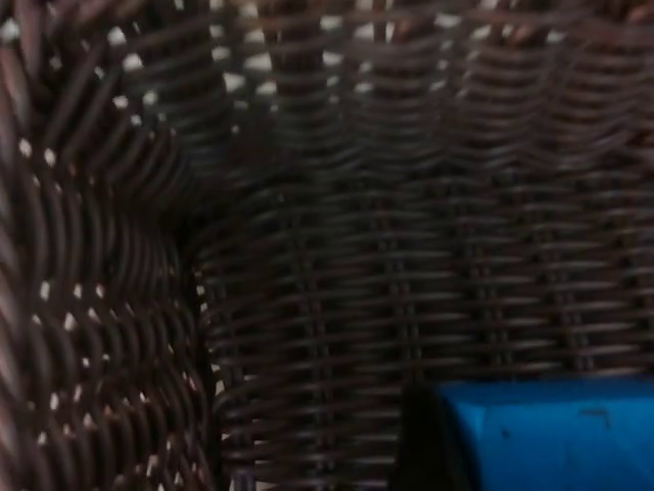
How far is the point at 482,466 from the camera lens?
9.3 centimetres

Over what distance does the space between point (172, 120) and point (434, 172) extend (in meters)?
0.068

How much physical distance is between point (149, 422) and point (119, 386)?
0.014 m

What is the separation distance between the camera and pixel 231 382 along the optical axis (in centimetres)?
15.4

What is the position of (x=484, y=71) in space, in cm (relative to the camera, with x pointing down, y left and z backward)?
(-4.0, -3.3, -13.4)

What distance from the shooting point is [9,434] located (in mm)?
97

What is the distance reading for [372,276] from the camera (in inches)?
6.29

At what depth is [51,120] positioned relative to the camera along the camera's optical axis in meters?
0.109

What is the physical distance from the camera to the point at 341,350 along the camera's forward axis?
15.7 centimetres

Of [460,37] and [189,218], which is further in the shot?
[189,218]

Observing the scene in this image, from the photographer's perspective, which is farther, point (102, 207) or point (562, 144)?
point (562, 144)

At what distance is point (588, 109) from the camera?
15.2 cm

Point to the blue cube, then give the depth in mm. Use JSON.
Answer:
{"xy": [547, 435], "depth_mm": 96}

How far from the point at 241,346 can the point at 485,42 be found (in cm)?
8.9

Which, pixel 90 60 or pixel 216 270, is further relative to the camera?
pixel 216 270

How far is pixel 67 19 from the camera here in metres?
0.107

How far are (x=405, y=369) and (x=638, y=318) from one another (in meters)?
0.063

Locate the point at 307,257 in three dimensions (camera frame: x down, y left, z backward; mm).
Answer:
(0, 6, -159)
